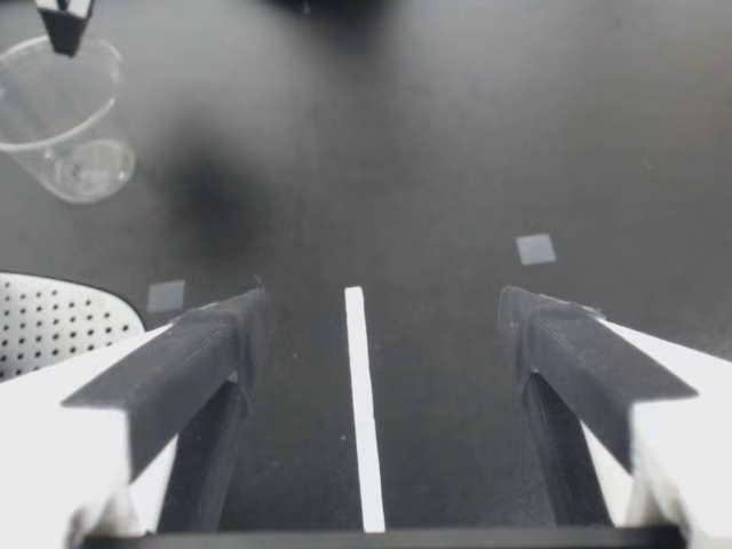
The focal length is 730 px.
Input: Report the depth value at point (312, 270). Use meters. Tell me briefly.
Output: Point (312, 270) is at a depth of 0.410 m.
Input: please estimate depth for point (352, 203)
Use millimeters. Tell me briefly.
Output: From the viewpoint of this photo, point (352, 203) is 435 mm away.
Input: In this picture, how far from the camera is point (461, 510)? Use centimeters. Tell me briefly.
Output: Seen from the camera, point (461, 510) lies at a depth of 33.0 cm.
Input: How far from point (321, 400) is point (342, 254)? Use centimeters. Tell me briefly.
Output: As the crow flies, point (342, 254) to point (321, 400) is 9.0 cm.
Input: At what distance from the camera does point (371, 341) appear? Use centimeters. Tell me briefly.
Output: The z-distance from the camera to point (371, 341) is 38.1 cm.
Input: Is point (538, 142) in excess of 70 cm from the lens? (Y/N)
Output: N
